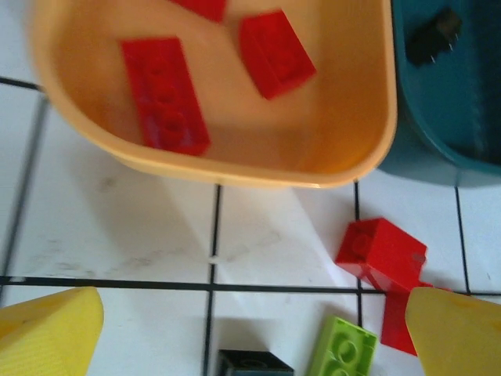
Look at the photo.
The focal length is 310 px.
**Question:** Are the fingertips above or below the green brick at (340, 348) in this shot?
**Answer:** In the shot, the fingertips are above the green brick at (340, 348).

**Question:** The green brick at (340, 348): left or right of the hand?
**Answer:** Right, no doubt.

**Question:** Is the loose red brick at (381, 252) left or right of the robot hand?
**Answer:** Right, judging by the image.

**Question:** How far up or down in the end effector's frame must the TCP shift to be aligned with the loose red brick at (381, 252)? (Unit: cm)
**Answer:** Move the gripper 4.0 cm down.

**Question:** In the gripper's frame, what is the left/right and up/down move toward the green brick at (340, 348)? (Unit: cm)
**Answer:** It's 5.2 cm right and 9.1 cm down.

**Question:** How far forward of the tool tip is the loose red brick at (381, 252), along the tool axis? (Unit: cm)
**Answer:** Estimated 7.6 cm.

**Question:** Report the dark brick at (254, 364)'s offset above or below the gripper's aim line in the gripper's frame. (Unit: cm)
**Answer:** Go 7.2 cm down.

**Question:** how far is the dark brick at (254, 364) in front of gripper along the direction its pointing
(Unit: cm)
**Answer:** The dark brick at (254, 364): 2.8 cm.

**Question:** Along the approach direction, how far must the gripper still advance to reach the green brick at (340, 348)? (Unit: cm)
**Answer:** Close to 5.1 cm.

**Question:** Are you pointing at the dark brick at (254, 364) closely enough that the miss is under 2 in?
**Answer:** No.

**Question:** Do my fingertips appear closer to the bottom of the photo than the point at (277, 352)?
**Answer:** No.

